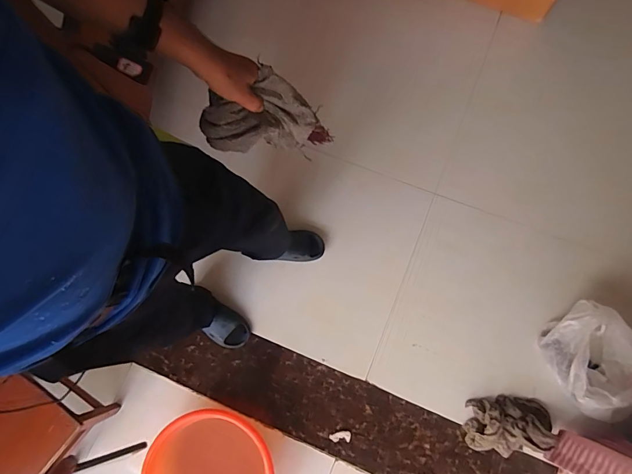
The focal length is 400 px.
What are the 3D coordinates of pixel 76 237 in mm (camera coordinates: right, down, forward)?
(-214, 1, 354)

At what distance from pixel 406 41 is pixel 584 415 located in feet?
5.354

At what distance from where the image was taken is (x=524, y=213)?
150.1cm

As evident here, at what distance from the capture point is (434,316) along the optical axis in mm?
1442

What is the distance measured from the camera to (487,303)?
1.426m

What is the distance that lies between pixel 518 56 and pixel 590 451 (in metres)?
1.512

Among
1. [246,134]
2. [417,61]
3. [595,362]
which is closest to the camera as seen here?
[246,134]

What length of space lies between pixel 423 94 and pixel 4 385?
1.920 m

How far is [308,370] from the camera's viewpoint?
1.408 m

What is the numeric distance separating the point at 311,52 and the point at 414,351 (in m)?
1.406

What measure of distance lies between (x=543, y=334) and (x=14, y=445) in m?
1.691

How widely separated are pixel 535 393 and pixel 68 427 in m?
1.482

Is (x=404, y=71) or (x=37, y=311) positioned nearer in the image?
(x=37, y=311)

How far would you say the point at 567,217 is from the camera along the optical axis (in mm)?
1561

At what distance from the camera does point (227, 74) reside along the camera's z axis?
0.570 metres

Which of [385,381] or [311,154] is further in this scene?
[311,154]

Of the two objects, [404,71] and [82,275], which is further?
[404,71]

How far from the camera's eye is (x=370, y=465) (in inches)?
52.48

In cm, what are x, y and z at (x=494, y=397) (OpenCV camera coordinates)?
(60.9, 54.5, 134.8)

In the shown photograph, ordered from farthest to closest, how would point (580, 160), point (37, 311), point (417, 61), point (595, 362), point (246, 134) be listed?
point (417, 61) → point (580, 160) → point (595, 362) → point (246, 134) → point (37, 311)

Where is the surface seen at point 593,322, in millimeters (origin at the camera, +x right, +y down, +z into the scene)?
(872, 269, 1243)

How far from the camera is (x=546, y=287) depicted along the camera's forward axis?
1.404 meters

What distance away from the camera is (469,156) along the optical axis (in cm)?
180.1
